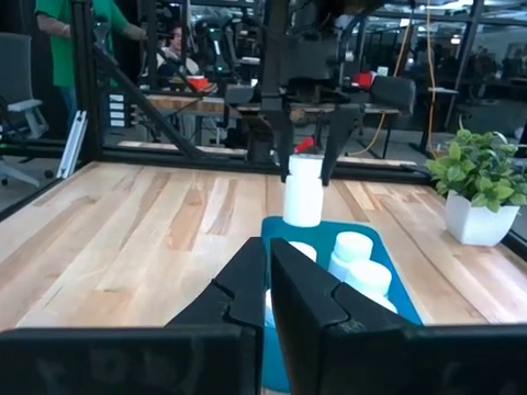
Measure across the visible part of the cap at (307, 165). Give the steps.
Physical span ≈ 3.3 cm
Edge pixels: (289, 165), (322, 165)
Span in the image = 322 − 289 = 33 px
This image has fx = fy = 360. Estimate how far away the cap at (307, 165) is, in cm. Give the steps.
Depth = focal length × physical span / span in the image = 360 × 3.3 / 33 = 36.0 cm
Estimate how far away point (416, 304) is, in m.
0.383
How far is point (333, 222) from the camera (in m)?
0.526
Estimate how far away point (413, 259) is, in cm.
47.1
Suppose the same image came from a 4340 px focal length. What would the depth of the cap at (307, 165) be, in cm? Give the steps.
Depth = focal length × physical span / span in the image = 4340 × 3.3 / 33 = 434.0 cm
